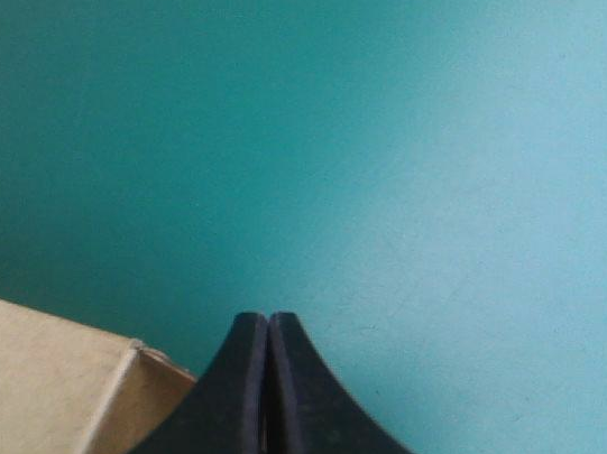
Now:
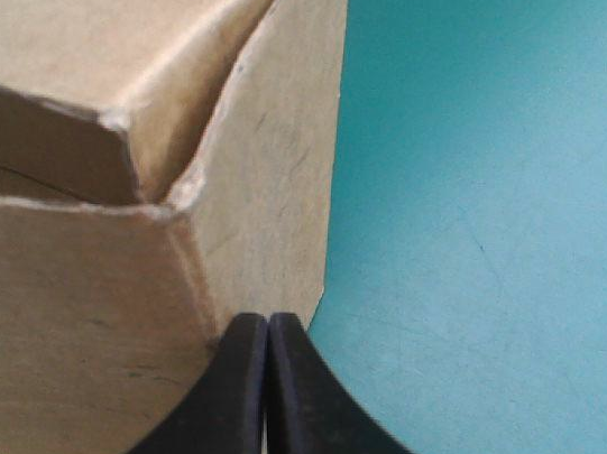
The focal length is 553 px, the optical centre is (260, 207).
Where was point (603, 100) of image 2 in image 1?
[473, 233]
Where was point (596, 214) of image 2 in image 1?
[478, 349]
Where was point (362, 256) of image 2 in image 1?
hidden
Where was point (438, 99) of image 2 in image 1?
[333, 250]
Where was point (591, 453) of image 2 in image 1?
out of view
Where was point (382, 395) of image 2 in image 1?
out of view
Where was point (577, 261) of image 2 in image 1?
[466, 397]
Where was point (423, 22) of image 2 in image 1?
[311, 173]
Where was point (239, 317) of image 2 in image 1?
on the gripper
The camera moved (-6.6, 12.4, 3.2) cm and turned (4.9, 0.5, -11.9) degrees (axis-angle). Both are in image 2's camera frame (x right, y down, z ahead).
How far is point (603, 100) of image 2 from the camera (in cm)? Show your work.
Same point in image 1: (473, 233)
Lens distortion: small
With the camera's turn undone = (473, 233) rotated by (-4.9, -0.5, 11.9) degrees = (455, 324)
Shift in y = 324 − 100 = 224 px
Pixels from centre = 324 − 207 = 117 px
Depth = (focal length × move down − pixels from centre × move ahead) ÷ shift = (553 × 12.4 − 117 × 3.2) ÷ 224 = (6857.2 − 374.4) ÷ 224 = 6482.8 ÷ 224 = 28.9 cm
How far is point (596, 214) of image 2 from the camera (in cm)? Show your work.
Same point in image 1: (478, 349)
Lens distortion: small
With the camera's turn undone = (478, 349) rotated by (-4.9, -0.5, 11.9) degrees = (439, 443)
Shift in y = 443 − 214 = 229 px
Pixels from centre = 443 − 207 = 236 px
Depth = (focal length × move down − pixels from centre × move ahead) ÷ shift = (553 × 12.4 − 236 × 3.2) ÷ 229 = (6857.2 − 755.2) ÷ 229 = 6102 ÷ 229 = 26.6 cm
